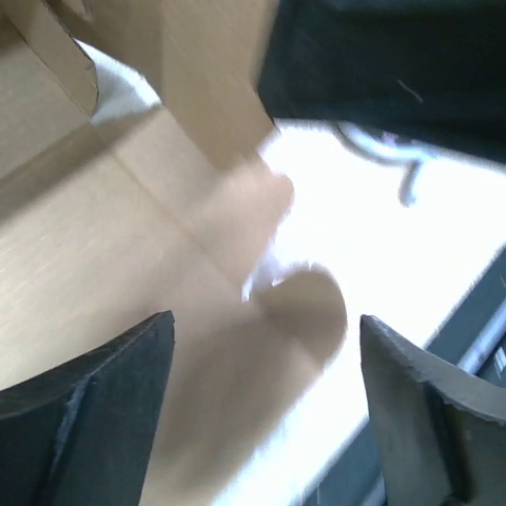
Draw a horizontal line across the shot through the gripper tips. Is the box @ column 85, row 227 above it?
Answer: Yes.
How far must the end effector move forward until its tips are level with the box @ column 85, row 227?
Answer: 3 centimeters.
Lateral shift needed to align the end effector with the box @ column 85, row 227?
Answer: Left 7 centimeters.
